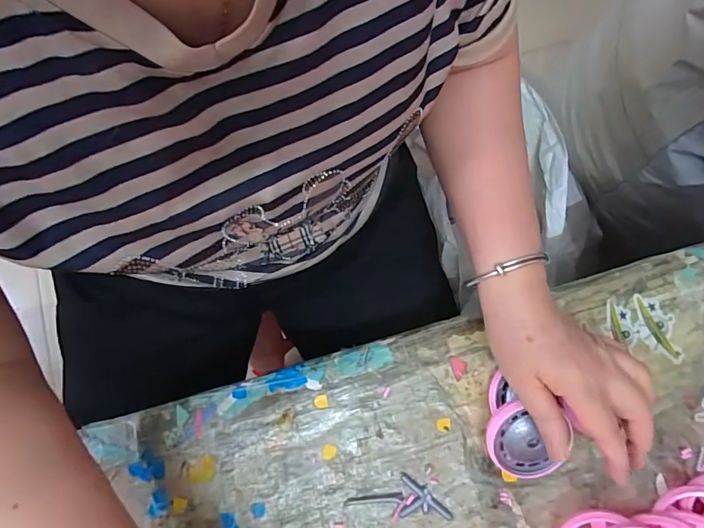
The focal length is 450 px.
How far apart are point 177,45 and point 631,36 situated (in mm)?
673

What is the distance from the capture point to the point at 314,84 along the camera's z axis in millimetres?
244

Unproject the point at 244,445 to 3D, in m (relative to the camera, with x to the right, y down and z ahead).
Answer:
(-0.085, 0.143, 0.355)

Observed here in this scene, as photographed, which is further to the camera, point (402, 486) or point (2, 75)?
point (402, 486)

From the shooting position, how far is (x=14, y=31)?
17.6cm

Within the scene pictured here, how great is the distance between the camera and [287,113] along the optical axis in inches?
9.80

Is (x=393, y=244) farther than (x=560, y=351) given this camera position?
Yes

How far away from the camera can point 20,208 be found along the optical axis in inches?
8.34

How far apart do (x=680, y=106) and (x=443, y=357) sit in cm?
44.4

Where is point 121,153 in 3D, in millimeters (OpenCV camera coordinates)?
(-116, -56, 226)

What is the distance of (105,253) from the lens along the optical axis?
24.7 centimetres

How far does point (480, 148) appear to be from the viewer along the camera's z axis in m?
0.335

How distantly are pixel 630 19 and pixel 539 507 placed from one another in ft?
2.157

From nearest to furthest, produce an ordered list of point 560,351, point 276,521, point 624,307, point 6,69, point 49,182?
point 6,69
point 49,182
point 560,351
point 276,521
point 624,307

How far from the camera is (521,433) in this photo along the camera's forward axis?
0.342 m

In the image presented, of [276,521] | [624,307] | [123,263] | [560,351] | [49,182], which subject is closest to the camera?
[49,182]

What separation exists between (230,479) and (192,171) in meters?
0.240

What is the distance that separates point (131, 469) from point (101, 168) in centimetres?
24.6

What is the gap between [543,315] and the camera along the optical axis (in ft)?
1.014

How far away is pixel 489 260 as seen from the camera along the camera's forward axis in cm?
32.8

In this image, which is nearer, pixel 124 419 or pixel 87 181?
pixel 87 181

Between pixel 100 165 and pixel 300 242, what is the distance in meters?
0.163

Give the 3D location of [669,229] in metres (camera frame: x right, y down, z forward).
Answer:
(0.515, -0.055, 0.733)
